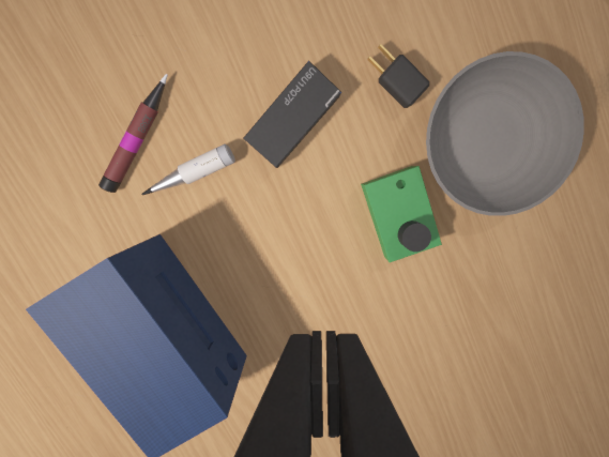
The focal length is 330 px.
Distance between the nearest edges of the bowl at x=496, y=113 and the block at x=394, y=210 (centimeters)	0.9 cm
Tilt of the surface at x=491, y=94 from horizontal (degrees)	22 deg
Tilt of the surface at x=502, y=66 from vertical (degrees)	35 deg
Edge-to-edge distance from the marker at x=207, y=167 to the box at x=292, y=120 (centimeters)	1.7 cm
